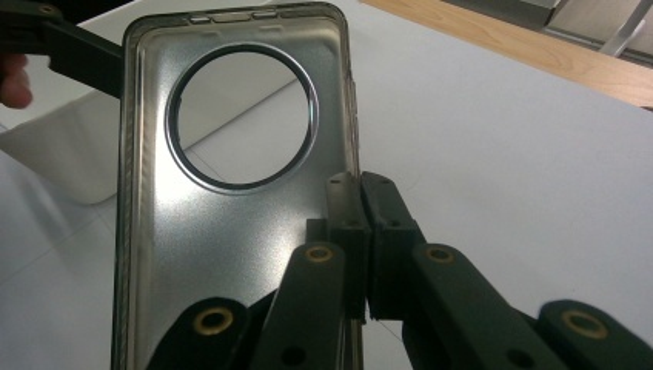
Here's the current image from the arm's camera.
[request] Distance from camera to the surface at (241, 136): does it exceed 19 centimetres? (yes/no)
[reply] yes
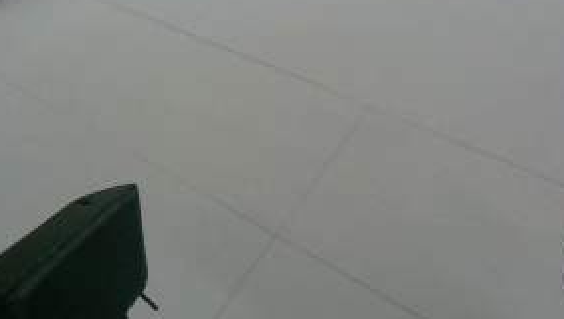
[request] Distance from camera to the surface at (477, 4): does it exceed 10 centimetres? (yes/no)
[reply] yes
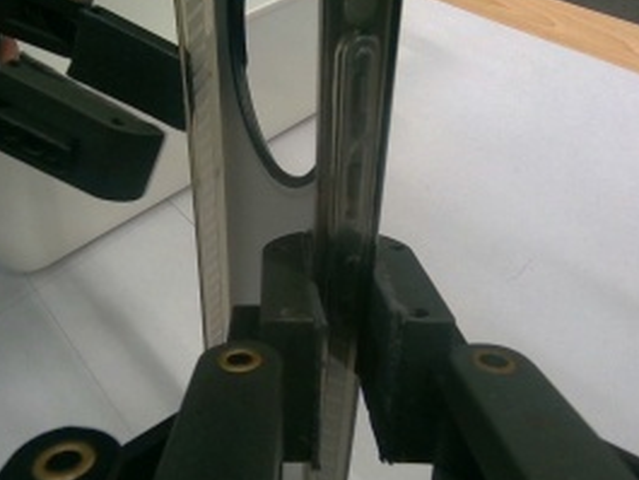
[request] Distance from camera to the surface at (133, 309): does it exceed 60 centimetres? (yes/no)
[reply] no
